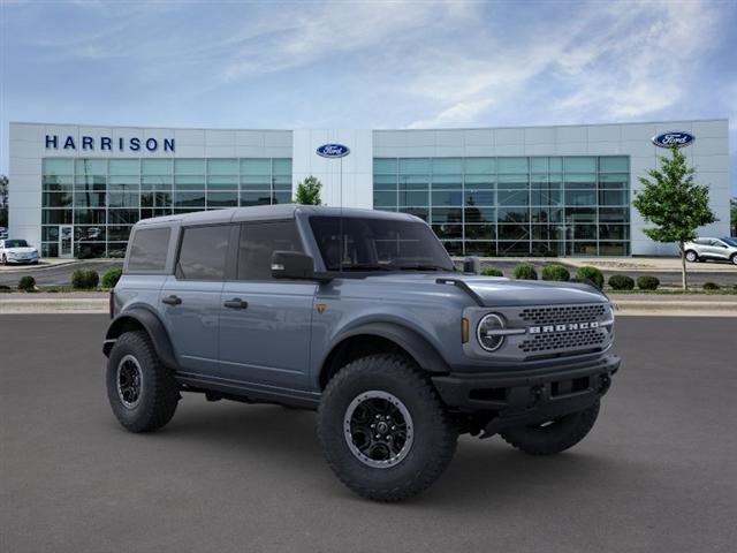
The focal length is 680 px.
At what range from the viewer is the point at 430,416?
4.14 meters

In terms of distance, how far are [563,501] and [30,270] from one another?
132 feet

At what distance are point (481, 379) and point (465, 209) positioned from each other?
148ft

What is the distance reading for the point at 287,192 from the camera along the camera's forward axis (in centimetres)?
4938

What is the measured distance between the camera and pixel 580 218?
48562 mm

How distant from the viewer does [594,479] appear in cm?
490

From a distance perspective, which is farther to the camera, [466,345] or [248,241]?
[248,241]

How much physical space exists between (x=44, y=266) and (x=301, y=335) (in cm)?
4099

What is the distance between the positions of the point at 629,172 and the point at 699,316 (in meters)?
32.2

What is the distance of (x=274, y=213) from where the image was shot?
5445 mm

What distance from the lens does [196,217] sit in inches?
244

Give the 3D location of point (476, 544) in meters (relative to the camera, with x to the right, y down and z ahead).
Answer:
(0.58, 1.45, 3.69)

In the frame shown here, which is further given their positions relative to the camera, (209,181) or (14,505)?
(209,181)

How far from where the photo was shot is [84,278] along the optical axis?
84.1 feet

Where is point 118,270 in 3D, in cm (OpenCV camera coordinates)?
(-985, -25, 2691)

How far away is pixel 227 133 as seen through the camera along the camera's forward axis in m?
49.2

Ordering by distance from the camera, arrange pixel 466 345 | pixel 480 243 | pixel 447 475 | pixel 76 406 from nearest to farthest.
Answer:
pixel 466 345 → pixel 447 475 → pixel 76 406 → pixel 480 243

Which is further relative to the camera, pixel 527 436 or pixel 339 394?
pixel 527 436

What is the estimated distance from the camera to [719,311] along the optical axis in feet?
64.0

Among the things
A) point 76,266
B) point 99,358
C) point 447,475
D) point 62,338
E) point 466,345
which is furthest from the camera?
point 76,266

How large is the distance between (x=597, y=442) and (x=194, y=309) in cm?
368

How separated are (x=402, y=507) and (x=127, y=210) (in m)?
48.7

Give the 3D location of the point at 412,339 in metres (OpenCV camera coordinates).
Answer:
(0.28, 0.39, 4.28)
